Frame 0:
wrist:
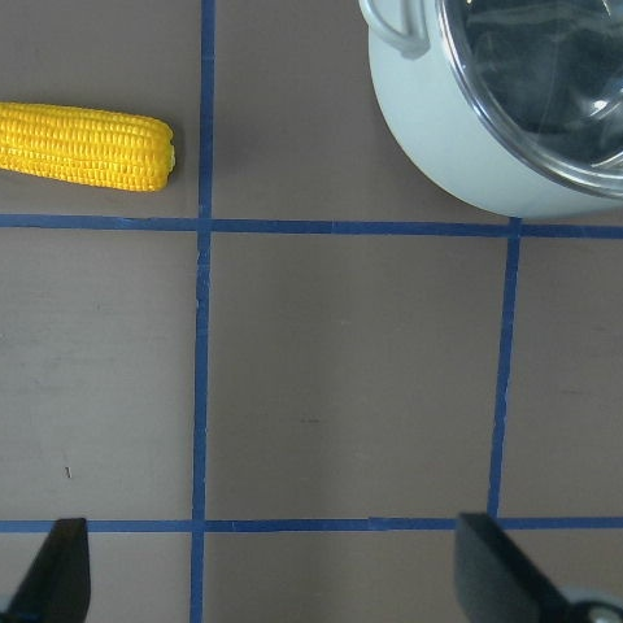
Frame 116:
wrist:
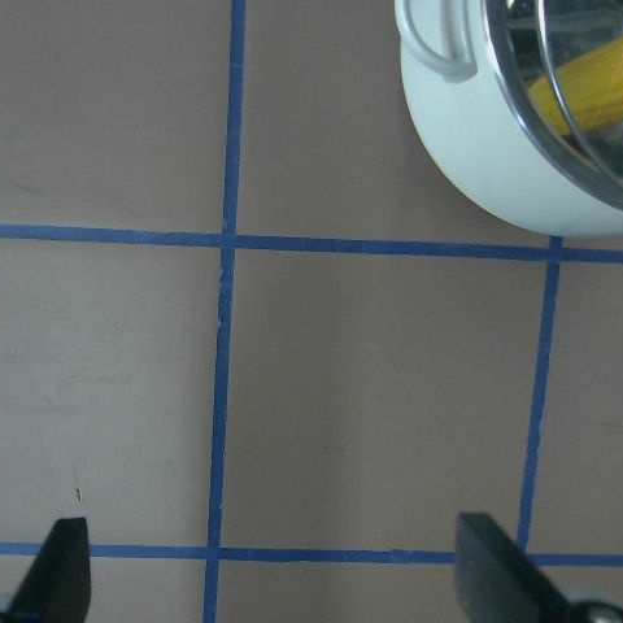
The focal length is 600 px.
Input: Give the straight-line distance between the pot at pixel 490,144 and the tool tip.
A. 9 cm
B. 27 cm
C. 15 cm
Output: B
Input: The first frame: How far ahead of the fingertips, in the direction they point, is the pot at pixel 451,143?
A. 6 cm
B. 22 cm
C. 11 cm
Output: B
